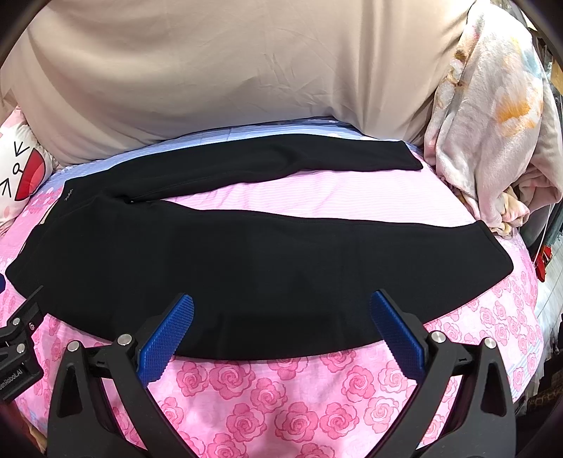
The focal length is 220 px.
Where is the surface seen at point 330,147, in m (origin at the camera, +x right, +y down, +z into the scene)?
(0.101, -0.167, 0.401)

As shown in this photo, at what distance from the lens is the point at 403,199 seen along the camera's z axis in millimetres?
317

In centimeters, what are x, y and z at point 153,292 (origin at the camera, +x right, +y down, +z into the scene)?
(-12.3, 6.0, 18.0)

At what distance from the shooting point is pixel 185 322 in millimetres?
98

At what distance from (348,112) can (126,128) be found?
0.544 metres

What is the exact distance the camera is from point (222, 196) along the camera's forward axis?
0.320 metres

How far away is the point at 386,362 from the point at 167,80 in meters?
0.528

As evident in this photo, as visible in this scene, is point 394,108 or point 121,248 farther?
point 394,108

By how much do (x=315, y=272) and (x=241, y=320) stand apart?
8.2cm

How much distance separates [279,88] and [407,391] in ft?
1.658

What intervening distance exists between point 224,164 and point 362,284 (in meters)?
0.269

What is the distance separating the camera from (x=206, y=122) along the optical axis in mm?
428

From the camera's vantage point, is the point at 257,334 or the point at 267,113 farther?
the point at 267,113

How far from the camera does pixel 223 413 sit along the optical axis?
115mm

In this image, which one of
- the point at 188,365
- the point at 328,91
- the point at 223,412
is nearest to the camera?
the point at 223,412

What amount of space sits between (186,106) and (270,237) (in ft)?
1.156

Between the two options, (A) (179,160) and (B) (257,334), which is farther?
(A) (179,160)

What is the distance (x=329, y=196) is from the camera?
1.042 feet

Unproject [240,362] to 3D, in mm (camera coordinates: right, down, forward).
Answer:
(-32, 105, 149)

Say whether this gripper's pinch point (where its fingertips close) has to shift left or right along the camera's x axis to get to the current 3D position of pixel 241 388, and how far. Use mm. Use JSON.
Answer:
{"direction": "left", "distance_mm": 31}

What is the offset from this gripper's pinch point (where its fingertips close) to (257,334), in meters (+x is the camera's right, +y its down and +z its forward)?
(-0.020, 0.047, 0.032)

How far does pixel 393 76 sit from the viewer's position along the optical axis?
337 millimetres

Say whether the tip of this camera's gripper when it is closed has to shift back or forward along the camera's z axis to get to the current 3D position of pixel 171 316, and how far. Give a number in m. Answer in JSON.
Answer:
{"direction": "back", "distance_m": 0.045}

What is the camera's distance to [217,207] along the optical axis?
0.993ft

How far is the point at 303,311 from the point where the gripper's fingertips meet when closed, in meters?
0.059

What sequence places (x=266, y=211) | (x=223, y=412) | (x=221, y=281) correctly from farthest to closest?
1. (x=266, y=211)
2. (x=221, y=281)
3. (x=223, y=412)

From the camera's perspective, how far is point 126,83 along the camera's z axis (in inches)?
10.67
